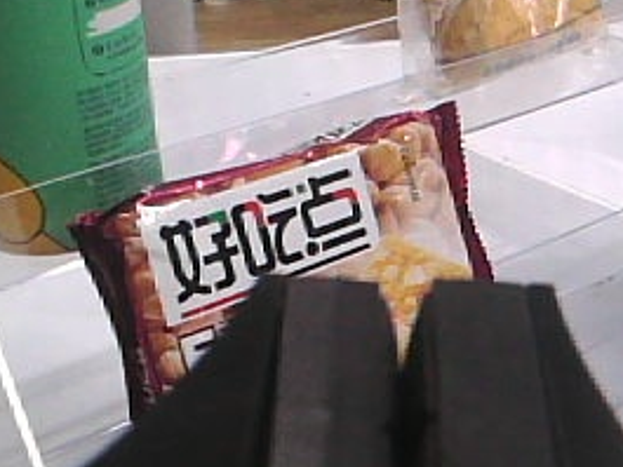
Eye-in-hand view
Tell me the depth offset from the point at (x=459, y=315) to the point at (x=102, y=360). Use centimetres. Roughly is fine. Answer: 42
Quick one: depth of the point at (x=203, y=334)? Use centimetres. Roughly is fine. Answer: 36
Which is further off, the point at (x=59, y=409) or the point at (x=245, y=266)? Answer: point at (x=59, y=409)
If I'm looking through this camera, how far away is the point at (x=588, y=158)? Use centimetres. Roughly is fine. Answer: 68
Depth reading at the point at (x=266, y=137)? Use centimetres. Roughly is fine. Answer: 40
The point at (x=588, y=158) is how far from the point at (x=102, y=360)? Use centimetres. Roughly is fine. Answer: 31
